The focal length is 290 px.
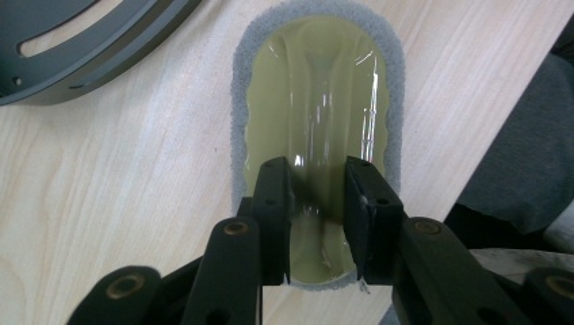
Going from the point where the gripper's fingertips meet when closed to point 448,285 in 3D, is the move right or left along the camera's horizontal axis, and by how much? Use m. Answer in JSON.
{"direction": "right", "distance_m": 0.019}

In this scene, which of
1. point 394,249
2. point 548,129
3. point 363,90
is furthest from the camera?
point 548,129

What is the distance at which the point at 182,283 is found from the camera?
2.59 inches

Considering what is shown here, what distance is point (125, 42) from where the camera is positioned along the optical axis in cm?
13.0

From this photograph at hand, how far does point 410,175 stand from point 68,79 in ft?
0.65

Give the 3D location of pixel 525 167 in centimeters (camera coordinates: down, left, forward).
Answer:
(0.5, -22.9, 27.7)

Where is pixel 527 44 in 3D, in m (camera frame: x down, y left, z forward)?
(-0.075, -0.153, 0.184)

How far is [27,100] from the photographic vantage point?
0.13 metres

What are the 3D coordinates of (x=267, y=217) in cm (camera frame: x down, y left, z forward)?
(1.4, 0.5, 7.5)

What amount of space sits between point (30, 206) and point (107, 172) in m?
0.05

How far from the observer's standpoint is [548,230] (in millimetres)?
298

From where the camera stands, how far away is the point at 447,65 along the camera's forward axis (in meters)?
0.18

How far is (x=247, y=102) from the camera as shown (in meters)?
0.12

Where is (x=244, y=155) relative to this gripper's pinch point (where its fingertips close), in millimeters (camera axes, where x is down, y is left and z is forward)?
(-10, 28, 14)

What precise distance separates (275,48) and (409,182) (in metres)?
0.14

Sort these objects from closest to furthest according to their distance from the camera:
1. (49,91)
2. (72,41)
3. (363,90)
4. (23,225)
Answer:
(363,90) → (49,91) → (72,41) → (23,225)

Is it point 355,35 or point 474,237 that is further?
point 474,237

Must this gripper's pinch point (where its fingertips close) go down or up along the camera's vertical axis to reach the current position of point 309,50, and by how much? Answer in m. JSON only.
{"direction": "up", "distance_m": 0.043}

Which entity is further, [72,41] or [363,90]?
[72,41]

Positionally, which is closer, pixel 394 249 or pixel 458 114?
pixel 394 249

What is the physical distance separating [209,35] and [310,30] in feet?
0.30

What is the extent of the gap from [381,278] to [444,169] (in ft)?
0.48

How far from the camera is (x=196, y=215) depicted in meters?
0.19

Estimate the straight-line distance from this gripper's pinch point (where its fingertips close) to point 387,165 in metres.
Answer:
0.03

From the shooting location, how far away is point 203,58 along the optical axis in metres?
0.17

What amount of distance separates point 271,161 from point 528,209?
31.7 cm

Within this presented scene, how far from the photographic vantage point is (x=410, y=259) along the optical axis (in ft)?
0.22
